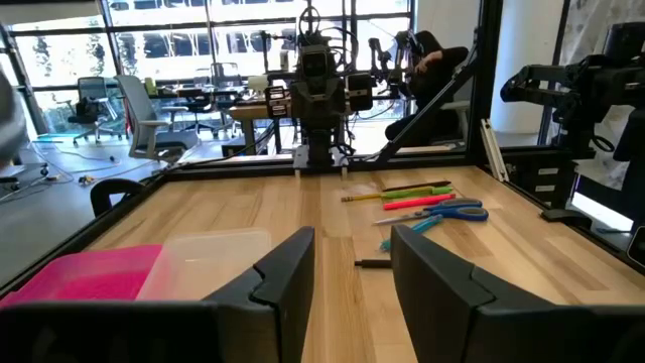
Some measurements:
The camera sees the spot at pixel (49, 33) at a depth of 3.567 meters.
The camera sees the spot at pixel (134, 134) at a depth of 2.873 meters.
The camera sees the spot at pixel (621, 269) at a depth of 0.374 meters.
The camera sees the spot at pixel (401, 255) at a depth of 0.094 meters.
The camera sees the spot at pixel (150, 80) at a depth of 3.474 meters.
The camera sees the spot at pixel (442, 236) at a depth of 0.464 meters.
